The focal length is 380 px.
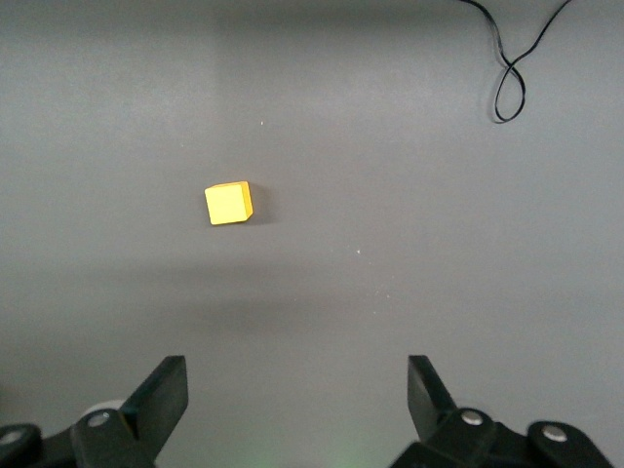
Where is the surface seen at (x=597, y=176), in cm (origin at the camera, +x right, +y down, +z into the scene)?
(40.7, -8.4, 53.8)

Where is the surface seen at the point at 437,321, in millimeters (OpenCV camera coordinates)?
(194, 135, 594)

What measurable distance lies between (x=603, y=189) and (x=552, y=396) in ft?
1.12

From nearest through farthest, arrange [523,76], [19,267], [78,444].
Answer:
1. [78,444]
2. [523,76]
3. [19,267]

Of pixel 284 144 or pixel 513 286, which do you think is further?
pixel 513 286

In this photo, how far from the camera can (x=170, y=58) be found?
1.710 feet

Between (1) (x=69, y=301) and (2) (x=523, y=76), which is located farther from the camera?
(1) (x=69, y=301)

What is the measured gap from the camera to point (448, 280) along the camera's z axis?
57.9 cm

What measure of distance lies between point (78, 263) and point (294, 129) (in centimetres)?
40.0

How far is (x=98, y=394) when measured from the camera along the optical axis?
640mm

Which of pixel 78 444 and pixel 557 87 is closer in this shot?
pixel 78 444

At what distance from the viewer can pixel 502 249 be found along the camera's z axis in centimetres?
56.6

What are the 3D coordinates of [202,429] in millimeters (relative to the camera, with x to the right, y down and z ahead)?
(-195, 337, 651)

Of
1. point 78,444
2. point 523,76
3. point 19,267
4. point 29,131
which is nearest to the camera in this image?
point 78,444

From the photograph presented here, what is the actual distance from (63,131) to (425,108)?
523mm

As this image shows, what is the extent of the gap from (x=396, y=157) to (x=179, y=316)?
0.42 m

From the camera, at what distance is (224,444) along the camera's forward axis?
656mm

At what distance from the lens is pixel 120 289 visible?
1.960 ft

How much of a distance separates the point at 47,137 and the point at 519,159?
2.255 ft

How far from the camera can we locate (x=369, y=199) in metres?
0.56

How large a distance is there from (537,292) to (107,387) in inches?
28.38

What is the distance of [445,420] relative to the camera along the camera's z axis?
0.354ft

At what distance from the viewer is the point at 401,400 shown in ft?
2.06
